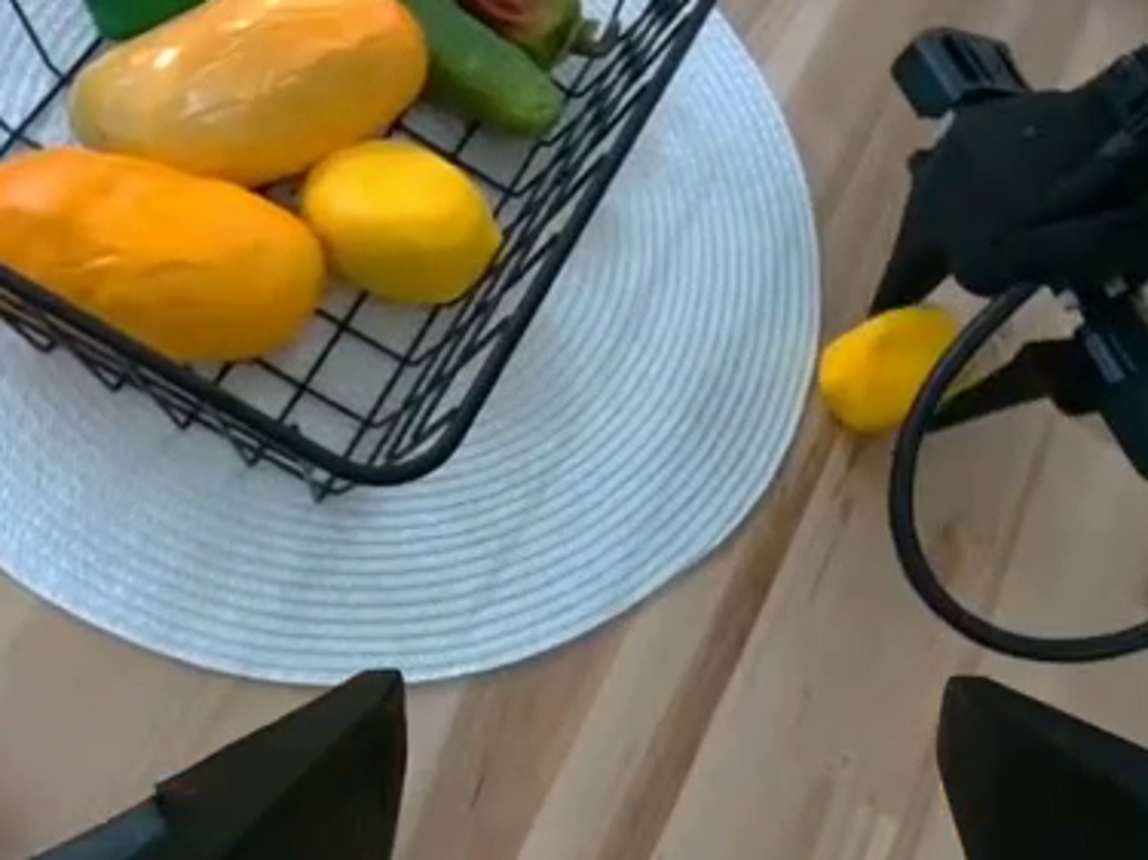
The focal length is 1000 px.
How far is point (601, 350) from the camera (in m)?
0.389
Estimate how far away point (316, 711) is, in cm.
9.2
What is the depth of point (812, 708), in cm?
38.4
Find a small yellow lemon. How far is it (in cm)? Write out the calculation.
Position in the image: (396, 218)
Endpoints: (331, 156), (463, 288)
Size in pixels = √((463 − 331)² + (288 − 156)²) = 187 px
Physical size ≈ 6.0 cm
Depth = focal length × physical size ÷ size in pixels = 1000 × 6.0 ÷ 187 = 32.1 cm
